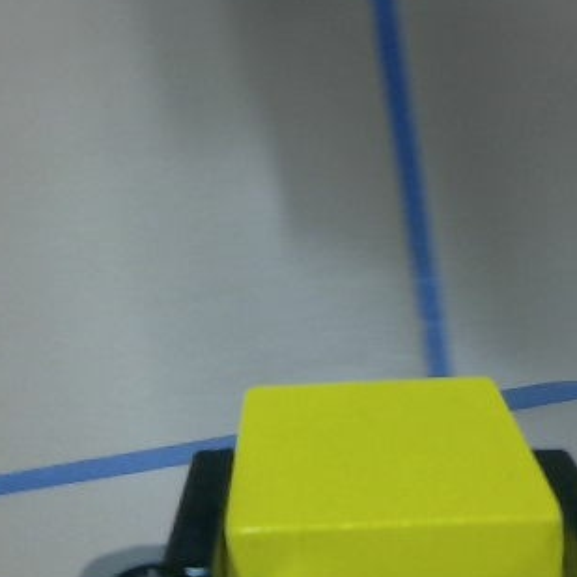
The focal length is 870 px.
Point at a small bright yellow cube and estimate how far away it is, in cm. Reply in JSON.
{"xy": [393, 505], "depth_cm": 13.2}
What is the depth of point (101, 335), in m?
0.371
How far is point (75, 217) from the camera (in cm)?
36.4
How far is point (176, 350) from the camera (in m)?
0.372
